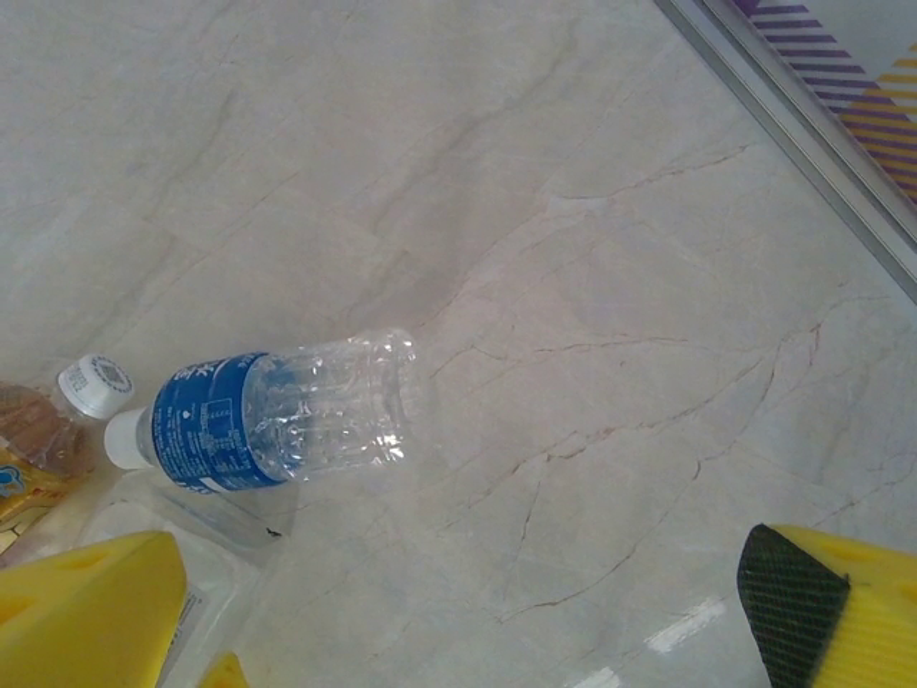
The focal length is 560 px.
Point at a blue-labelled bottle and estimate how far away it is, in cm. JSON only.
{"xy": [247, 422], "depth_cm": 24.3}
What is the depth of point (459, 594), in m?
0.28
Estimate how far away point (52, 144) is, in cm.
34.6
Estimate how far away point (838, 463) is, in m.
0.28
